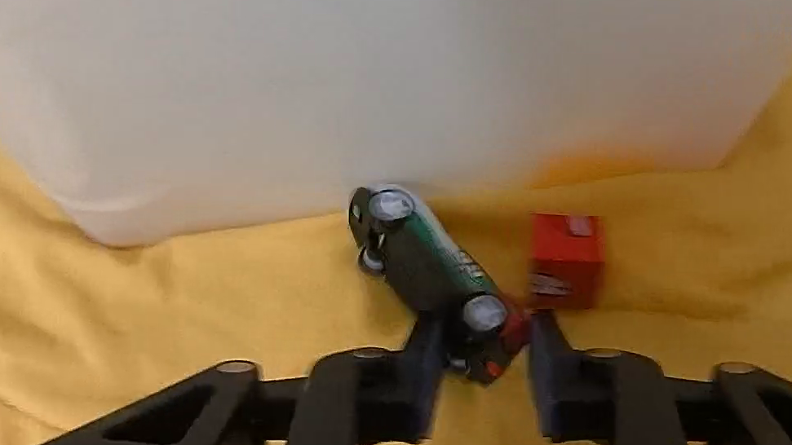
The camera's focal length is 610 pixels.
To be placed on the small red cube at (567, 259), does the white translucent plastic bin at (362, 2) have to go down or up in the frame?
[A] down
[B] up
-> A
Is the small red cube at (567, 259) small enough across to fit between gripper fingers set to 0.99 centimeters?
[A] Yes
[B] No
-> B
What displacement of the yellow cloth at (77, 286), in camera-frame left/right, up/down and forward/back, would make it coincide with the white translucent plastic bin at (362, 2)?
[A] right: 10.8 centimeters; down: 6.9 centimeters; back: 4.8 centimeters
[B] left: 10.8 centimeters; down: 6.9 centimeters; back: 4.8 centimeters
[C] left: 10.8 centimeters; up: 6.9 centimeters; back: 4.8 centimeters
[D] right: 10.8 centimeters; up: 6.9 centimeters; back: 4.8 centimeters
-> D
